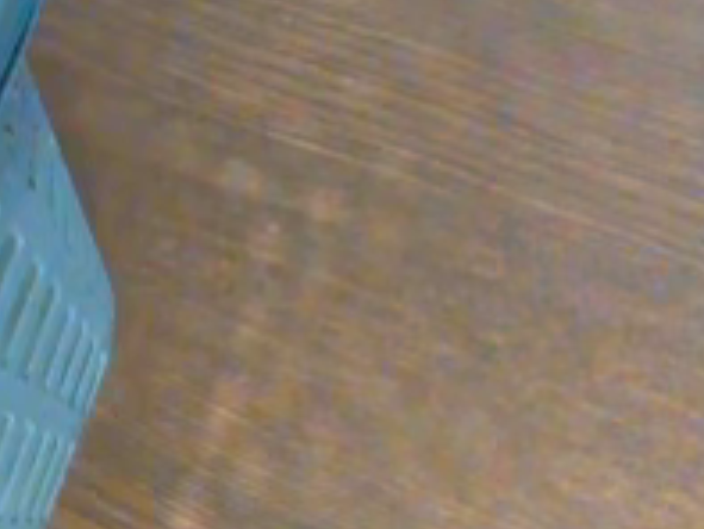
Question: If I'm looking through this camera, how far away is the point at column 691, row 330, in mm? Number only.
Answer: 422

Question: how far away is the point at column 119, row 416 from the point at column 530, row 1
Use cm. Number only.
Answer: 21.9

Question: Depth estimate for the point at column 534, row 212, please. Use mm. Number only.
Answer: 436

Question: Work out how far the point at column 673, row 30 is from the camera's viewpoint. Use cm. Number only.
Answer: 45.3

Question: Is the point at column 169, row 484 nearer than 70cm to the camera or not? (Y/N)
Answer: Y

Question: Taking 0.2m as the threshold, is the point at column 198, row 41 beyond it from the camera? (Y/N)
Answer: Y

